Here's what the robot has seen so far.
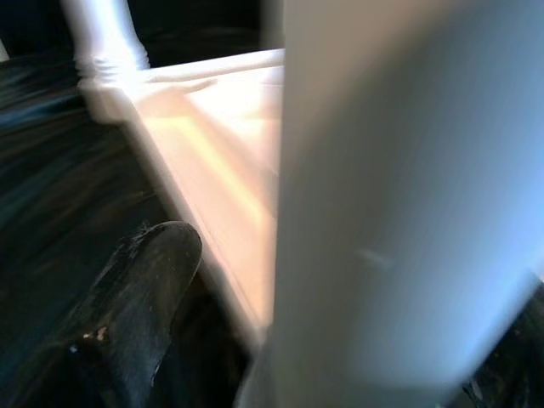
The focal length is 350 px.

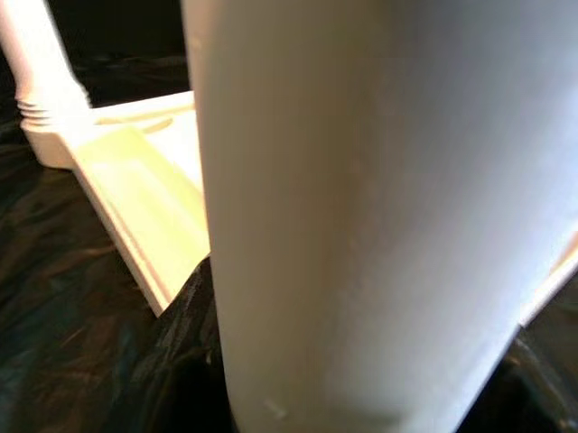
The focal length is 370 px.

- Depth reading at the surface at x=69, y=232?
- 21.7 cm.
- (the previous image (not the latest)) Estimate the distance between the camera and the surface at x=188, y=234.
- 9.3 cm.
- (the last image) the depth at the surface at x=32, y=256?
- 19.9 cm.
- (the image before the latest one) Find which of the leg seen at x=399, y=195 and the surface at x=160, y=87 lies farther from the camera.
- The surface at x=160, y=87.
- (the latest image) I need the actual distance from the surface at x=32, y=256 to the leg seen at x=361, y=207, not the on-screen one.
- 21.5 cm.
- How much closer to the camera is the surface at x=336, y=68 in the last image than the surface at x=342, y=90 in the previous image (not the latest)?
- 3.5 cm.
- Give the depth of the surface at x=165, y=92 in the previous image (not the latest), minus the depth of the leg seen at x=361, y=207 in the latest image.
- 25.9 cm.
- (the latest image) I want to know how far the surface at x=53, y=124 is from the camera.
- 27.2 cm.
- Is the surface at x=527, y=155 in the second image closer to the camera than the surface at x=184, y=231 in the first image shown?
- Yes.
